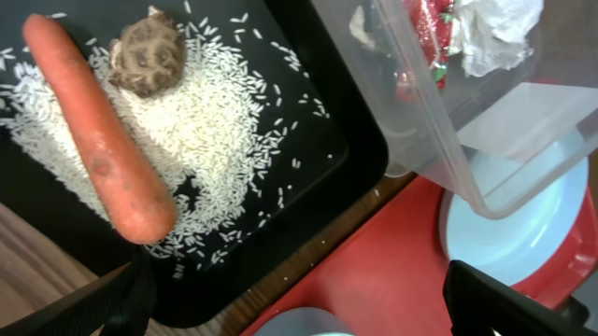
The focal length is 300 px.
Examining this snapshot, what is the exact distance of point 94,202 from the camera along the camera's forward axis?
0.190 meters

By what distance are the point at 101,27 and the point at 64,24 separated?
1.7cm

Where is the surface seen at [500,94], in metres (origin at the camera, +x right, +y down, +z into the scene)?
(0.161, -0.060, 0.242)

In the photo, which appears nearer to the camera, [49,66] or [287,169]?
[49,66]

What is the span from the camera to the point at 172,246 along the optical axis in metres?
0.214

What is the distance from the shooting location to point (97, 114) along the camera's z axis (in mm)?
161

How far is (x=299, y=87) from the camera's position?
0.215 meters

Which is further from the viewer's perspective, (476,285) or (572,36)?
(572,36)

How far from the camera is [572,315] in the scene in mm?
397

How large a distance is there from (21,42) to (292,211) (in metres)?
0.188

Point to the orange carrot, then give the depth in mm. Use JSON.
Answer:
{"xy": [98, 140], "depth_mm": 160}

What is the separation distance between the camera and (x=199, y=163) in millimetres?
205

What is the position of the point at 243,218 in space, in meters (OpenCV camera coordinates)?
(-0.042, 0.037, 0.226)

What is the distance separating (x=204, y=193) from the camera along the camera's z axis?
21.2 centimetres

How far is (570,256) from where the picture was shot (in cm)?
37.6

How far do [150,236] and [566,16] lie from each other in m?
0.330

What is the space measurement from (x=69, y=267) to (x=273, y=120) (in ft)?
0.555
